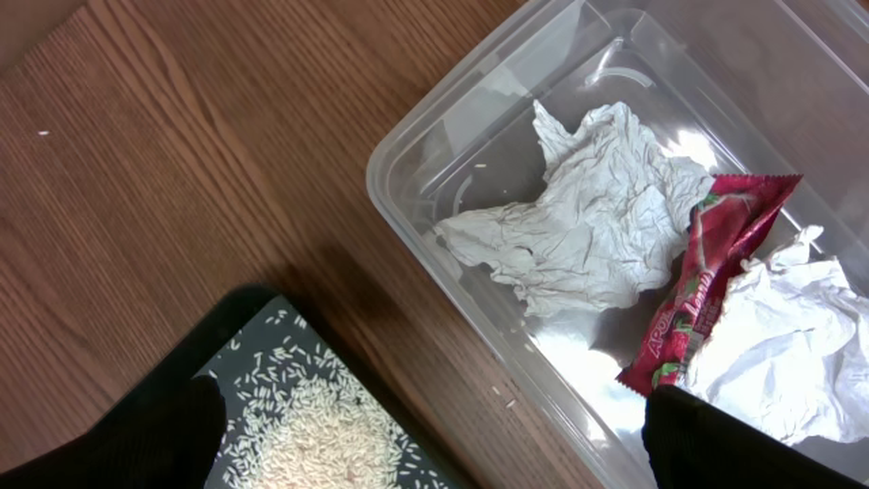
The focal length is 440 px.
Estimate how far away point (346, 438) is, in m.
0.271
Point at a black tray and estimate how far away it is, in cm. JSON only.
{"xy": [245, 338], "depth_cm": 27.6}
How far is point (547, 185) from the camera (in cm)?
25.0
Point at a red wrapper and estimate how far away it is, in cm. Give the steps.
Location: (699, 277)
Opposite edges: (633, 388), (757, 175)
Size in pixels = √((757 - 633)² + (388 - 175)²) = 246 px
True size ≈ 13.0 cm
Distance from the camera = focal length · true size / size in pixels = 440 · 13.0 / 246 = 23.3 cm
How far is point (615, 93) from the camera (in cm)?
27.3
